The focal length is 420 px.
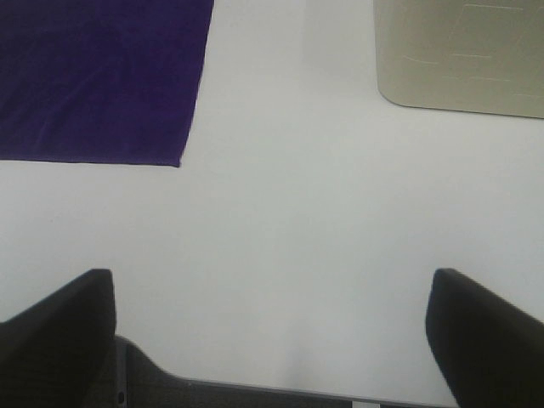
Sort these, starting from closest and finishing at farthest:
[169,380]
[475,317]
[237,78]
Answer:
[475,317] < [169,380] < [237,78]

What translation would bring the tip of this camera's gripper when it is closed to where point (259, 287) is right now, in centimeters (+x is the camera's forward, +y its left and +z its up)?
(21.8, 1.0, -4.7)

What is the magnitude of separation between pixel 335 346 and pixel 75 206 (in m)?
0.258

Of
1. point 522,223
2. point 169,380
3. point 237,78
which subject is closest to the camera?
point 169,380

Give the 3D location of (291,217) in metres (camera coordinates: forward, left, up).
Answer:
(0.372, -0.017, -0.025)

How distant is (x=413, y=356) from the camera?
308 millimetres

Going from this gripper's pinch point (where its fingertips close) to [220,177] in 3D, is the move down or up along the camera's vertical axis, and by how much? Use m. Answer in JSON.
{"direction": "up", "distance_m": 0.043}

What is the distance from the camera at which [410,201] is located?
37.8cm

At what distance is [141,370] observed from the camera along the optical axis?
307 mm

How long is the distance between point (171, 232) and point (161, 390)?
12.5cm

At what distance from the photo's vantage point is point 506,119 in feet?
1.398

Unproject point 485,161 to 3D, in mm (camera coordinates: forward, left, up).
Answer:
(399, -199, 25)

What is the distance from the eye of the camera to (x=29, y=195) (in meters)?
0.400

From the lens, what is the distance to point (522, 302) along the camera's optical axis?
328mm

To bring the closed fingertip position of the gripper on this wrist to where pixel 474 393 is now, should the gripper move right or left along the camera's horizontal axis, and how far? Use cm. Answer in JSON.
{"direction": "right", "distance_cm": 4.6}

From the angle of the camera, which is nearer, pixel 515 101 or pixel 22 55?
pixel 515 101

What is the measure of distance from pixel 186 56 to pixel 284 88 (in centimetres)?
12.2

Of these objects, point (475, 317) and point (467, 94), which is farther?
point (467, 94)

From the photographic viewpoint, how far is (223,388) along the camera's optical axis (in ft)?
0.986

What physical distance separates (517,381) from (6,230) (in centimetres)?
41.0

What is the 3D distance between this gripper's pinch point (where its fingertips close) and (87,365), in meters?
0.049

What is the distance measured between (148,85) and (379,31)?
24.9 centimetres

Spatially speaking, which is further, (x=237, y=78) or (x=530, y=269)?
(x=237, y=78)

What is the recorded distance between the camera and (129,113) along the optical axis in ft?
1.468

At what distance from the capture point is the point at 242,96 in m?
0.454

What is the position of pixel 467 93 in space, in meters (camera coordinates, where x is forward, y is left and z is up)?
(0.411, -0.188, 0.091)

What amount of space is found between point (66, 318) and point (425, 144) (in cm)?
37.9
